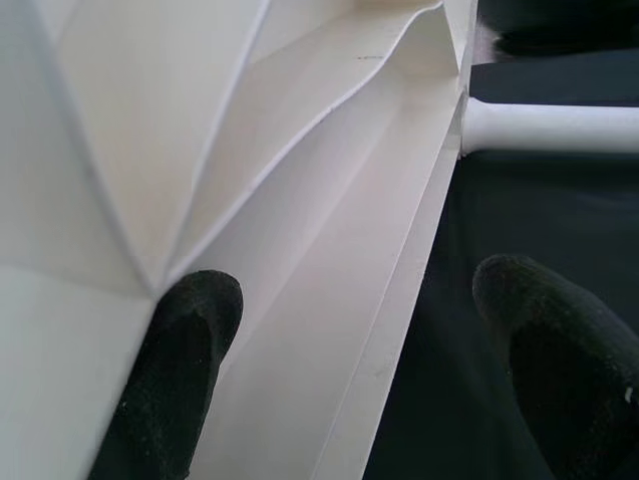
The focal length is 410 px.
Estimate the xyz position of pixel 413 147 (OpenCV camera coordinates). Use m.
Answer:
(0.056, -0.055, 0.242)

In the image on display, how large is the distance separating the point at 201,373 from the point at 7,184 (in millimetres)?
46

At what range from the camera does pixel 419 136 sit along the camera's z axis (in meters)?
0.247

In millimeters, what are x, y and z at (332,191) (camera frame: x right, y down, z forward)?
(7, -26, 215)

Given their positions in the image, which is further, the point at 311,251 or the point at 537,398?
the point at 311,251

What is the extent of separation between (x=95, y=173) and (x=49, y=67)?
0.065 feet

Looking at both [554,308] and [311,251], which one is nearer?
[554,308]

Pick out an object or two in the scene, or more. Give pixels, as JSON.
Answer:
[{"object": "ribs", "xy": [301, 131]}]

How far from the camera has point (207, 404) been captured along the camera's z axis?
0.085 m

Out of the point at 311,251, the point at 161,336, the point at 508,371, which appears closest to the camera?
the point at 161,336

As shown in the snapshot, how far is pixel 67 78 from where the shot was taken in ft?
0.233

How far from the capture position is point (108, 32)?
75 mm

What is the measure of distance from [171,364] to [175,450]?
1.5 centimetres

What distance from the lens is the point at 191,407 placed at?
2.86 inches

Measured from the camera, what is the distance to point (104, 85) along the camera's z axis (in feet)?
0.242

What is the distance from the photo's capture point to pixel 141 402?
0.194 feet

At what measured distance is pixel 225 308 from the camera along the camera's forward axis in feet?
0.276
